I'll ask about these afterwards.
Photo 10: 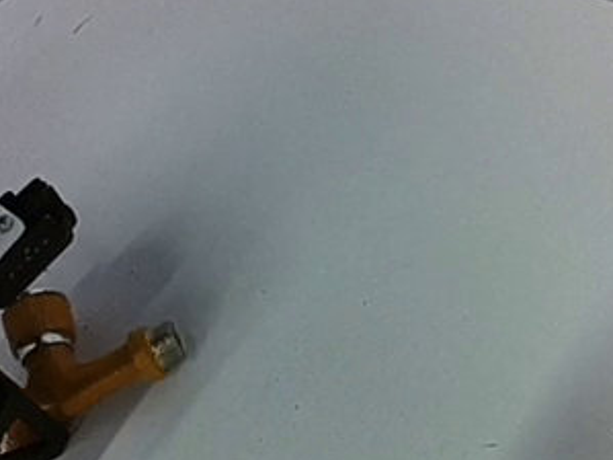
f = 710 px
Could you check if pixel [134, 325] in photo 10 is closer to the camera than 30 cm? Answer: no
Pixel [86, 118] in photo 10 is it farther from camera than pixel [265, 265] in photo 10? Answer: yes
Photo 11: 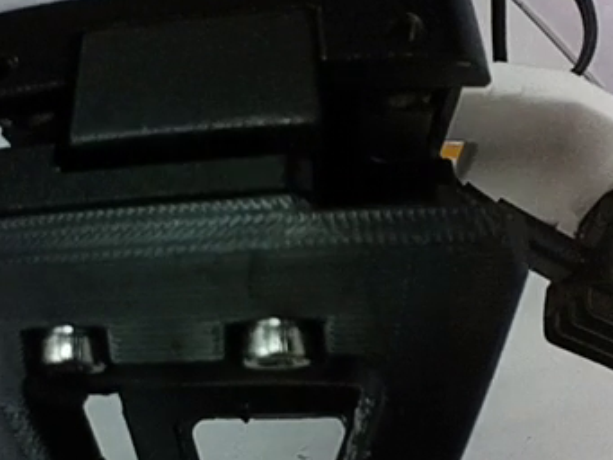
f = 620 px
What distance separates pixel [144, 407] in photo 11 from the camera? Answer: 12.3 cm
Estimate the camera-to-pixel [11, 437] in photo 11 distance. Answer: 5.5 cm
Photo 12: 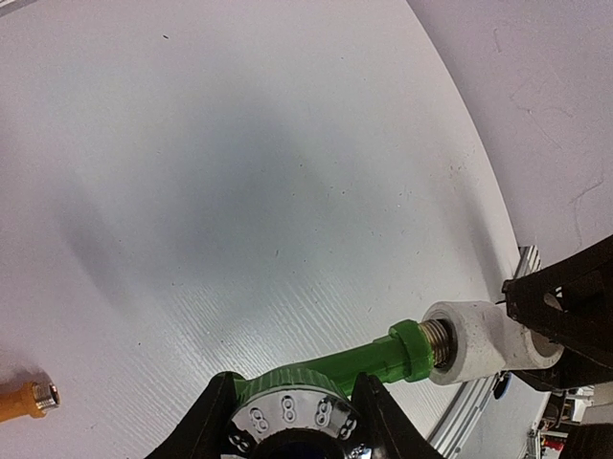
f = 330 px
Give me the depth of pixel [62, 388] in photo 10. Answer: 33.4 cm
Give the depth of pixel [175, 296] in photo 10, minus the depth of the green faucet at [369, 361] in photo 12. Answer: 26.4 cm
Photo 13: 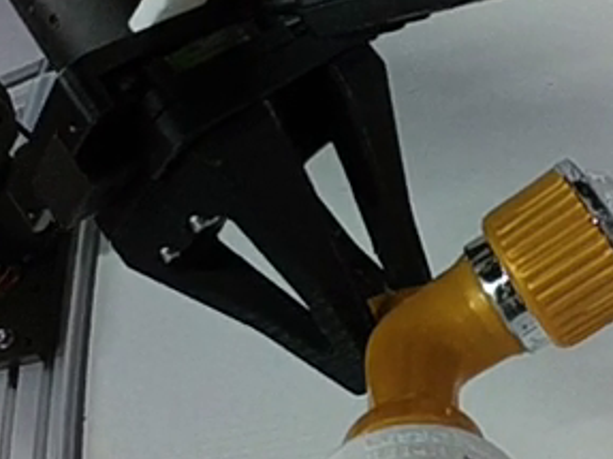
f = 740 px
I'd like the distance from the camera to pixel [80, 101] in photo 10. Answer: 51.3 cm
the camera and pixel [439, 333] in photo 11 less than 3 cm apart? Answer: no
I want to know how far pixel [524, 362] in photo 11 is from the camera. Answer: 34.0 cm
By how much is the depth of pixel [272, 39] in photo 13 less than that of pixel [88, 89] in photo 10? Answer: 34.5 cm
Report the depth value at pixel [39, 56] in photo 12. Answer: 18.7 cm
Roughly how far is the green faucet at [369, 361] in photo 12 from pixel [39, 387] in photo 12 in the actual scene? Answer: 22.1 cm
